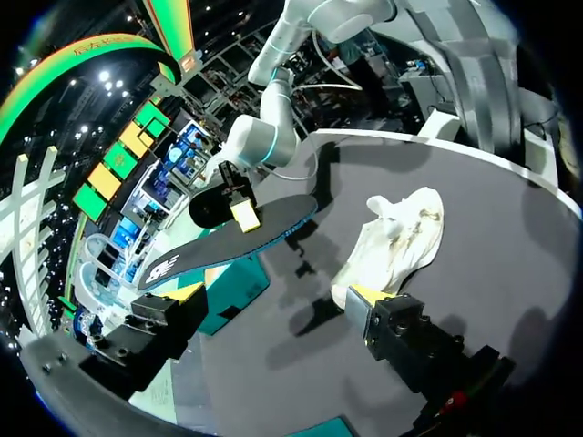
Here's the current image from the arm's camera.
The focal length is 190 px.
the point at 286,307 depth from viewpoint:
0.436 meters
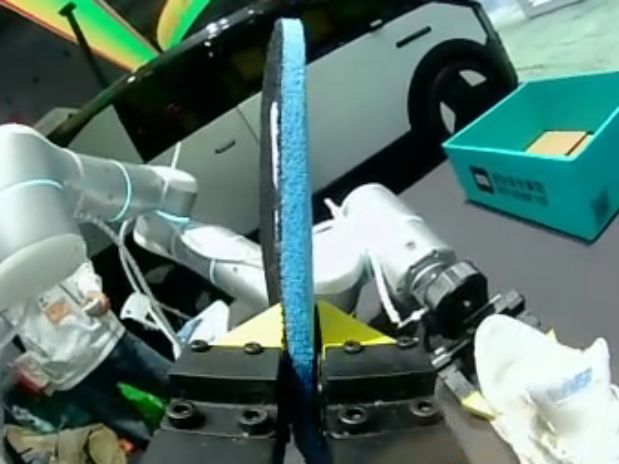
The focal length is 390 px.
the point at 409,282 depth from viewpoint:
0.458 meters
